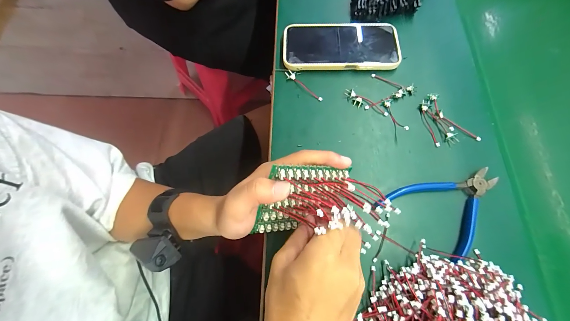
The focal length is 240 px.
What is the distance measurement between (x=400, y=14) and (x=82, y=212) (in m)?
0.521

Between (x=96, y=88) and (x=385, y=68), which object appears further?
(x=96, y=88)

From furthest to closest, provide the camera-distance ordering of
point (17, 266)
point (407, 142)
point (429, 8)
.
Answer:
point (429, 8), point (407, 142), point (17, 266)

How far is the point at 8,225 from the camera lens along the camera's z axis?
0.646 ft

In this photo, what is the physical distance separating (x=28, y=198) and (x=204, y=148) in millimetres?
306

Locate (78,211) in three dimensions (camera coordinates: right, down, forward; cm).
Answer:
(-21.9, 5.4, 25.7)

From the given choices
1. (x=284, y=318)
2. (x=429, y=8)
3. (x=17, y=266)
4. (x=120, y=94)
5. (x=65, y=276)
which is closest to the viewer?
(x=284, y=318)

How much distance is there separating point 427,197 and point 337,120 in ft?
0.489

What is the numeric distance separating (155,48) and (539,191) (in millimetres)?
1579

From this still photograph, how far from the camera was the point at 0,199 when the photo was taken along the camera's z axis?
0.190 m

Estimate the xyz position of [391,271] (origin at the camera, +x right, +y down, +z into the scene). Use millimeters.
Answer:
(116, 120, 264)

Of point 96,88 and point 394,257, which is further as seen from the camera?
point 96,88

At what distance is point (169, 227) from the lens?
0.914 feet

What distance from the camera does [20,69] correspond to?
125.2cm

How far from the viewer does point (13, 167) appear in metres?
0.204

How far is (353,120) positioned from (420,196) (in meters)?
0.130

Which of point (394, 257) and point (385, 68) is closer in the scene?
point (394, 257)

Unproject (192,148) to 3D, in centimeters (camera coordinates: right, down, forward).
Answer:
(-19.3, -2.4, 50.3)

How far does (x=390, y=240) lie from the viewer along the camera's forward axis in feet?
0.916

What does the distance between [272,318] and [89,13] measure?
1.869 m

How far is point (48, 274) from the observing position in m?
0.229

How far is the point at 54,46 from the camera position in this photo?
51.91 inches

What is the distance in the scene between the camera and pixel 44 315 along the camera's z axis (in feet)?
0.733
